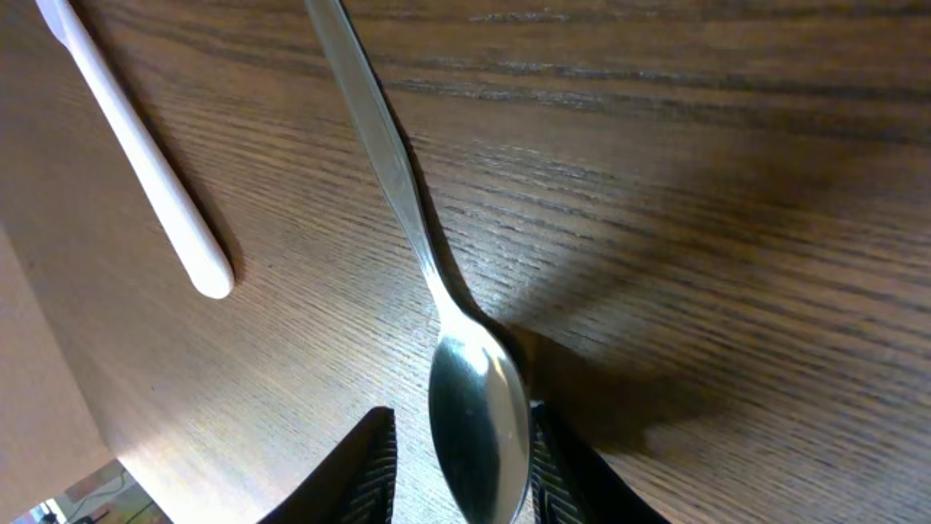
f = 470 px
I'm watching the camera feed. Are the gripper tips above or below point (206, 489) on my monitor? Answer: above
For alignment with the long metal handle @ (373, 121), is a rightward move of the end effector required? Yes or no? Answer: no
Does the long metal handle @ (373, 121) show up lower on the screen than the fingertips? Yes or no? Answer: no
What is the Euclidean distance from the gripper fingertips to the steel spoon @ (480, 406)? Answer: 0.6 cm
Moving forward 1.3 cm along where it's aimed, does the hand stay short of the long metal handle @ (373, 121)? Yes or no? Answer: yes
